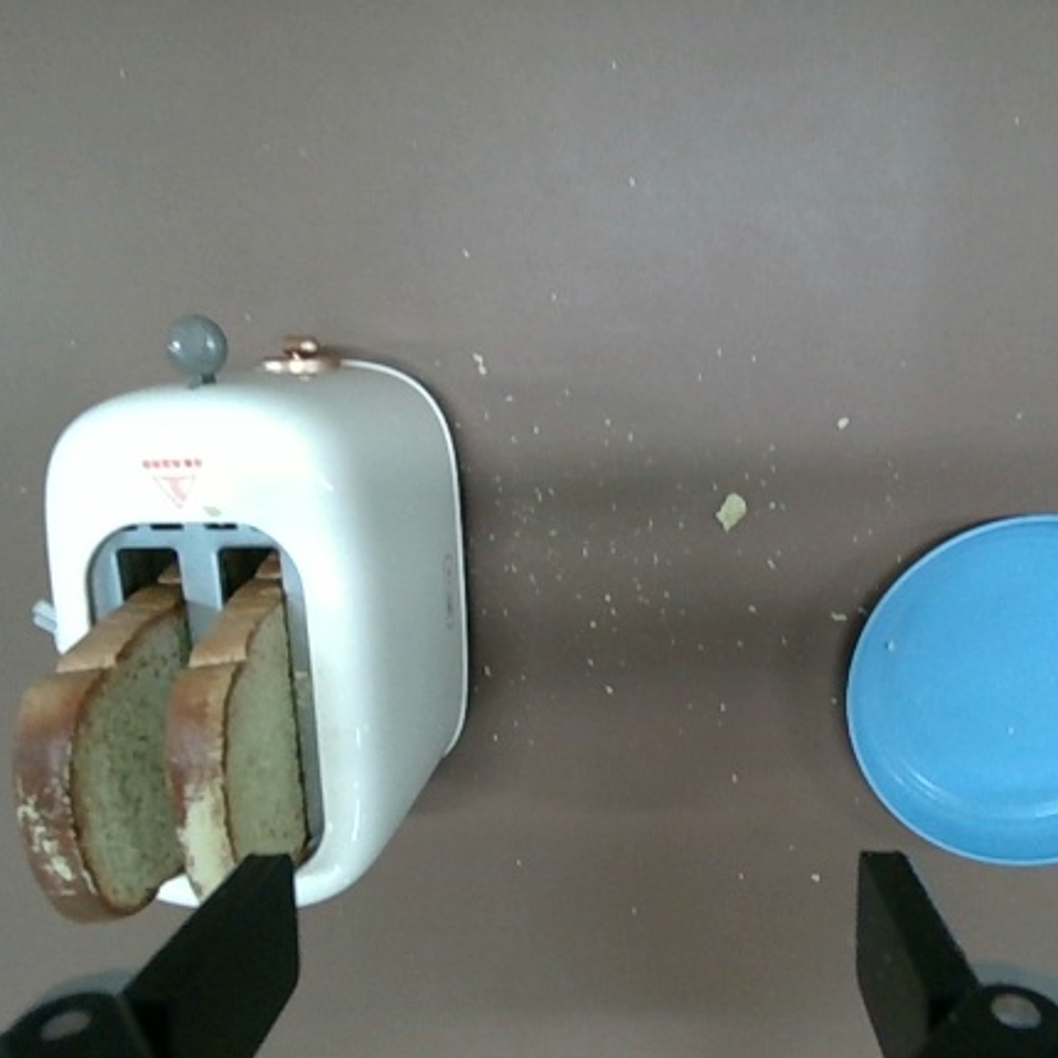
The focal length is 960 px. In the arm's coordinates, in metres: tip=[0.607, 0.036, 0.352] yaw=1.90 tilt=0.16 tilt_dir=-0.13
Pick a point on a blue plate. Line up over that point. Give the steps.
Blue plate: at (1034, 704)
Going straight down, the gripper lands at: (669, 472)
Gap right in the picture ≈ 0.200 m
Gap up in the picture ≈ -0.130 m
Picture right, in the arm's axes = (cos(yaw), sin(yaw)) = (cos(1.90), sin(1.90)) = (-0.323, 0.946)
Picture up, in the arm's axes = (-sin(yaw), cos(yaw)) = (-0.946, -0.323)
Move = gap right × picture right + gap up × picture up = 0.200 × (-0.323, 0.946) + (-0.130) × (-0.946, -0.323) = (0.058, 0.231) m
New position = tip + move = (0.607, 0.036) + (0.058, 0.231) = (0.665, 0.267) m
Distance to move = √(0.058² + 0.231²) = 0.238 m
Already lined up (within 0.02 m)? 0.238 ≥ 0.02, so no
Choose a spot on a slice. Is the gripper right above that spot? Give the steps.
Slice: at (94, 810)
Going straight down, the gripper lands at: (669, 472)
Gap right in the picture ≈ -0.188 m
Gap up in the picture ≈ -0.073 m
Picture right, in the arm's axes = (cos(yaw), sin(yaw)) = (cos(1.90), sin(1.90)) = (-0.323, 0.946)
Picture up, in the arm's axes = (-sin(yaw), cos(yaw)) = (-0.946, -0.323)
Move = gap right × picture right + gap up × picture up = -0.188 × (-0.323, 0.946) + (-0.073) × (-0.946, -0.323) = (0.130, -0.154) m
New position = tip + move = (0.607, 0.036) + (0.130, -0.154) = (0.737, -0.118) m
Distance to move = √(0.130² + (-0.154)²) = 0.202 m
Lined up (within 0.02 m)? 0.202 ≥ 0.02, so no
